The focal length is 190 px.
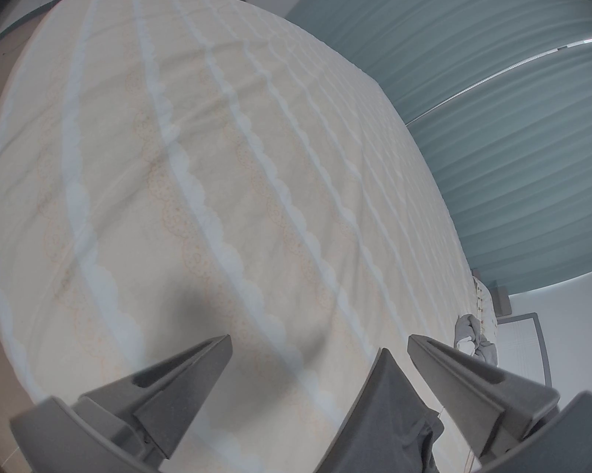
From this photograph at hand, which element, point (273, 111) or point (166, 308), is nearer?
point (166, 308)

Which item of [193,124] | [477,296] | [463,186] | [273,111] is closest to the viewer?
[193,124]

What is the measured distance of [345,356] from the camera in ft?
0.514

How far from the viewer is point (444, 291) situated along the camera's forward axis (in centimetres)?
41.3

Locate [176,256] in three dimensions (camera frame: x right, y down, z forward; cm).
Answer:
(-7.4, 1.2, 11.0)

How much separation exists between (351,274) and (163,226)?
17.5 cm

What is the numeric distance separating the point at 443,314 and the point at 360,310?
356 millimetres

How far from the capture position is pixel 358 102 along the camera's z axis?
0.442 m

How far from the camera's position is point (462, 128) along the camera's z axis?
92.0 centimetres

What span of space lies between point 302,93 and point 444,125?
1.371 meters

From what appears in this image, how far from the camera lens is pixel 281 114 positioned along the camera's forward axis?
0.218 metres

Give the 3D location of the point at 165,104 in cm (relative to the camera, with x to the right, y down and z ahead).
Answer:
(-11.4, -11.2, 12.9)

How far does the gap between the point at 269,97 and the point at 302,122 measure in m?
0.053

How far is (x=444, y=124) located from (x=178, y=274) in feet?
5.347

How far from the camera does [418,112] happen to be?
107.2 cm

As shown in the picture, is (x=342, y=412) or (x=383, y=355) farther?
(x=383, y=355)

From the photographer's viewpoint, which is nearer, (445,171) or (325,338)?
(325,338)

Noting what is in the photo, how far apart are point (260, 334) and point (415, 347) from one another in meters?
0.097

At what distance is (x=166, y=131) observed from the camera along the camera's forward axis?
4.95 inches

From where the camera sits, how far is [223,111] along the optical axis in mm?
166

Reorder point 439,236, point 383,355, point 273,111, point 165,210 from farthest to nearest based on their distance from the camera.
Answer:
point 439,236
point 273,111
point 383,355
point 165,210

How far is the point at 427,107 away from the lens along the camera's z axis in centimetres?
102.1

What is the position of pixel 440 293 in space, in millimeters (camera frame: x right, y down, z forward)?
(352, 140, 381)
